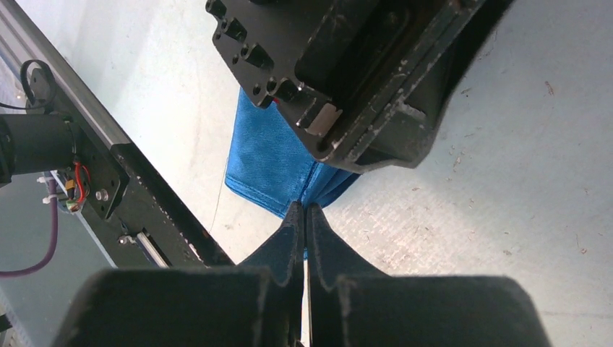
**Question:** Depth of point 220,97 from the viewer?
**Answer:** around 25.5 cm

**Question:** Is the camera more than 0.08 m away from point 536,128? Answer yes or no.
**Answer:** yes

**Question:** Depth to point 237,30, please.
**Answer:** around 10.4 cm

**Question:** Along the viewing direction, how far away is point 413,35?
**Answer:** around 7.3 cm

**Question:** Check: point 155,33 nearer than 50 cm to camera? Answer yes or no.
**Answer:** yes

